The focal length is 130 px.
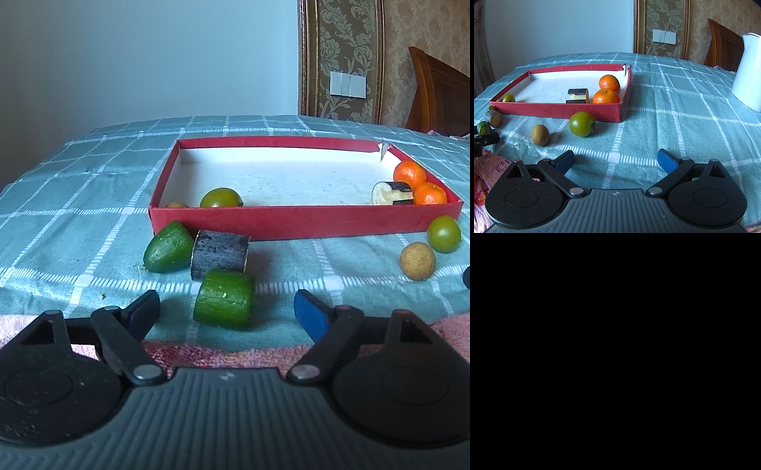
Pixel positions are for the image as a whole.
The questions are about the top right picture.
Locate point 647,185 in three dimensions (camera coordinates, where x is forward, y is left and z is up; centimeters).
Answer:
(12.5, -3.2, -6.8)

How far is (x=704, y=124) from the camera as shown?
19.9cm

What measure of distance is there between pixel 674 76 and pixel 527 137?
40.5cm

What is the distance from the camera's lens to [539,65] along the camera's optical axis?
1.732 feet

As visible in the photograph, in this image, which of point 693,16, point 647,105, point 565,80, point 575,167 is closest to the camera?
point 575,167

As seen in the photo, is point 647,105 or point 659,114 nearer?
point 659,114

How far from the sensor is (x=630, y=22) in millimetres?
710

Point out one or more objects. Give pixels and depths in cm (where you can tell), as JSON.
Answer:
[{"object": "round fruit", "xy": [582, 124], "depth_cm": 16.5}, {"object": "bench", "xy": [680, 125], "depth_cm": 19.8}, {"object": "kettle", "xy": [747, 71]}]

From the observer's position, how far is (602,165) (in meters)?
0.15

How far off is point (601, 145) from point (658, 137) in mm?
79

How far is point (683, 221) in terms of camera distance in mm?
35

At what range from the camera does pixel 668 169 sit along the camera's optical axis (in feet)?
0.36

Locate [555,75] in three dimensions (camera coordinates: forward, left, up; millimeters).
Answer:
(349, 176, 129)

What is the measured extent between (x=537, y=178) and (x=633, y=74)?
0.35 meters

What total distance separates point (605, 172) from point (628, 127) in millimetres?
77

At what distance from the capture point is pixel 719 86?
344 millimetres

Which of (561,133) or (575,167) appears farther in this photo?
(561,133)

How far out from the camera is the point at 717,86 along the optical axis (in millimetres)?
339
